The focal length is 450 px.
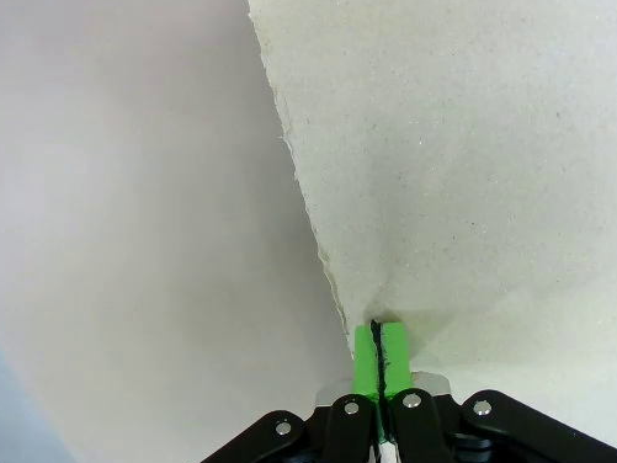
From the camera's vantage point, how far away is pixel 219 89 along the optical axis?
0.737ft

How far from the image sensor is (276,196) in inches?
9.55

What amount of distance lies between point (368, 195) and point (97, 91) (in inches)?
7.54

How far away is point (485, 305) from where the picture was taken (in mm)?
137

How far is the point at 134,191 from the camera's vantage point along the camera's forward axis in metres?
0.26

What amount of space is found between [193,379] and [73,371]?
123 millimetres

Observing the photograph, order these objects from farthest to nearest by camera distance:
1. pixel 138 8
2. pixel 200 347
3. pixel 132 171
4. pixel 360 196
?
pixel 200 347
pixel 132 171
pixel 138 8
pixel 360 196

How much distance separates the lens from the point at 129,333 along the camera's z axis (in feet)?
0.99

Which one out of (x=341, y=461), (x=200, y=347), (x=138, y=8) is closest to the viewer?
(x=341, y=461)

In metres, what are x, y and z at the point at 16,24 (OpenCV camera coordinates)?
(-0.195, -0.134, 0.228)

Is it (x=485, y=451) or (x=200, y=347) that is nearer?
(x=485, y=451)

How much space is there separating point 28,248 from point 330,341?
0.764 ft

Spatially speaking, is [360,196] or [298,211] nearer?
[360,196]

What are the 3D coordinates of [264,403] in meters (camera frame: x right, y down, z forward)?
(-0.033, 0.124, 0.306)

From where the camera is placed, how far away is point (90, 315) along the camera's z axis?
305 millimetres

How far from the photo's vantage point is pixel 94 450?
385 mm

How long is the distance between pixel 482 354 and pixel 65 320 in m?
0.30

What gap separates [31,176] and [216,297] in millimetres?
156

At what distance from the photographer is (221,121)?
0.23m

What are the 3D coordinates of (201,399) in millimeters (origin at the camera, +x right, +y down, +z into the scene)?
(-82, 127, 316)

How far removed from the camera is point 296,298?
26.6 centimetres

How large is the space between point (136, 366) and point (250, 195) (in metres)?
0.17
